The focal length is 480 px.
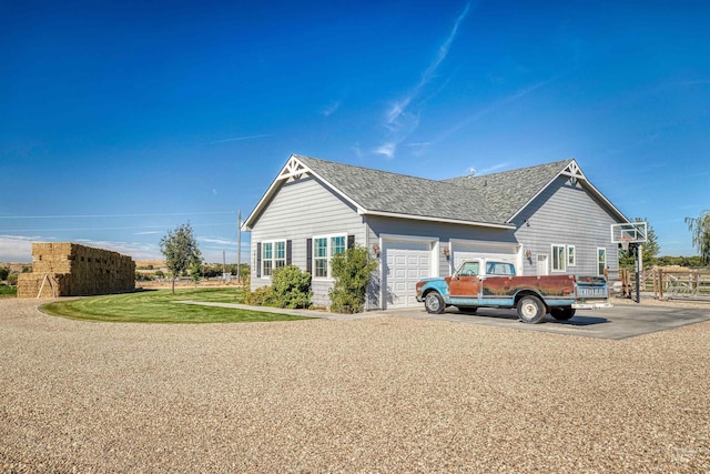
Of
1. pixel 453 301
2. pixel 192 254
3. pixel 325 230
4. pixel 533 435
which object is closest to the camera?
pixel 533 435

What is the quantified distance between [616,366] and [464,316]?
7082 mm

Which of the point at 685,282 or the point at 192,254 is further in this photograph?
the point at 192,254

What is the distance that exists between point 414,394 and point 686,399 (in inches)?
128

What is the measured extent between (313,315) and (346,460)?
36.6ft

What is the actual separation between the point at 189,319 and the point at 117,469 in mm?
11228

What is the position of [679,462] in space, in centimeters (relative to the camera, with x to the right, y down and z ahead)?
(264, 183, 394)

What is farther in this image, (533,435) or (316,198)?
(316,198)

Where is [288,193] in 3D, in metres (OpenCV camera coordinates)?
(-2.72, -1.78, 19.94)

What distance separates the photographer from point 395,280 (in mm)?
17094

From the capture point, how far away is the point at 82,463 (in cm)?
389

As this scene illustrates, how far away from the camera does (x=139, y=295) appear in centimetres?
2658

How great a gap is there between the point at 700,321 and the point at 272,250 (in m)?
15.1

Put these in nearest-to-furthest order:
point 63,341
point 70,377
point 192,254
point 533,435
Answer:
point 533,435 < point 70,377 < point 63,341 < point 192,254

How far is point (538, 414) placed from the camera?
5129 millimetres

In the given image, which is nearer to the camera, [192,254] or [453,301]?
[453,301]

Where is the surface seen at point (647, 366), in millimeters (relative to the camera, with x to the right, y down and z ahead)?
(4582, 2035, 7590)

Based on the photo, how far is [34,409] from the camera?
5.37 metres

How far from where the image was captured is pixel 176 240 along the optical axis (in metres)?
28.6

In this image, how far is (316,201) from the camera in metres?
18.3

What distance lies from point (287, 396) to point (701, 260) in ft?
154

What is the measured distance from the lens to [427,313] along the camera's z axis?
15.3 meters

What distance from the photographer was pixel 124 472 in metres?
3.74
